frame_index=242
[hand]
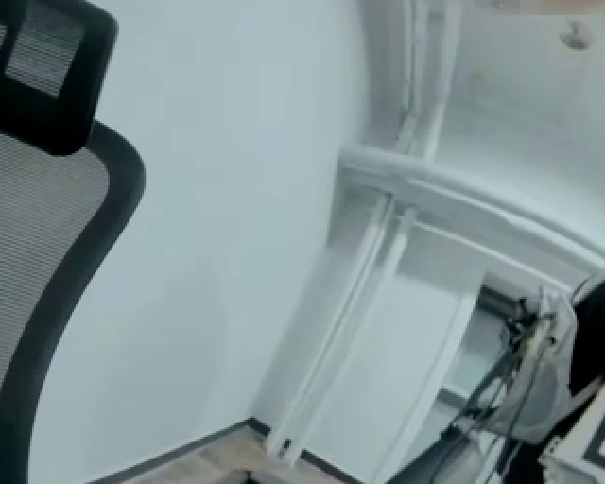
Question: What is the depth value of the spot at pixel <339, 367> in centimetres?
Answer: Approx. 197.8 centimeters.

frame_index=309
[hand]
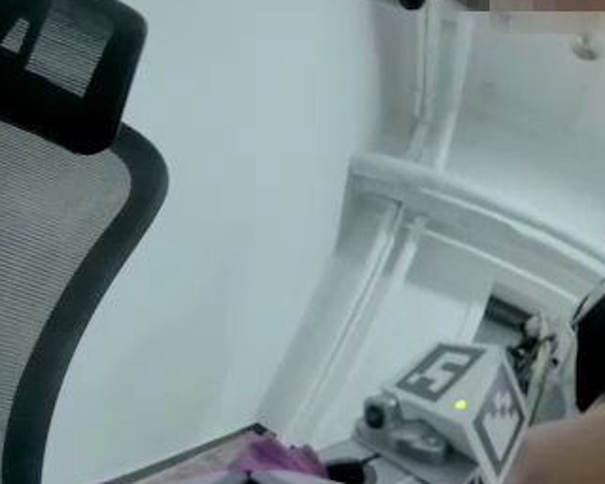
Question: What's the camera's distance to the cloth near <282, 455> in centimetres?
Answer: Approx. 14.9 centimeters.

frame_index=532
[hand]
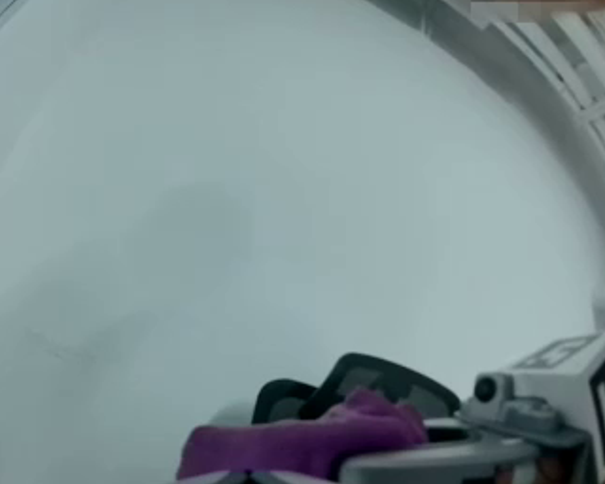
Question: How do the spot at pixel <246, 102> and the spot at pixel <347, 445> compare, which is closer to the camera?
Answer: The spot at pixel <347, 445>.

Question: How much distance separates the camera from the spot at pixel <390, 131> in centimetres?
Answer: Approx. 114.5 centimeters.

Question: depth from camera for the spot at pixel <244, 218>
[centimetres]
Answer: Approx. 81.1 centimeters.

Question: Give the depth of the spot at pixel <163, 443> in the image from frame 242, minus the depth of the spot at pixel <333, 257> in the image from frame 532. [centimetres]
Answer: 14.4 centimeters.

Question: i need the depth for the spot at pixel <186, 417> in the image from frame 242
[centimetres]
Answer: Approx. 116.6 centimeters.

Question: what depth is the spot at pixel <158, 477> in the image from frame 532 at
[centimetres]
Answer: Approx. 49.4 centimeters.

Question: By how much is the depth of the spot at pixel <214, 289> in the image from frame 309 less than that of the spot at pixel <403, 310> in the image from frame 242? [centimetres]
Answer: 108.4 centimeters.

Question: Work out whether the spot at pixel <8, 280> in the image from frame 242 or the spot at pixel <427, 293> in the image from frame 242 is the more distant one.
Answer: The spot at pixel <427, 293> in the image from frame 242.

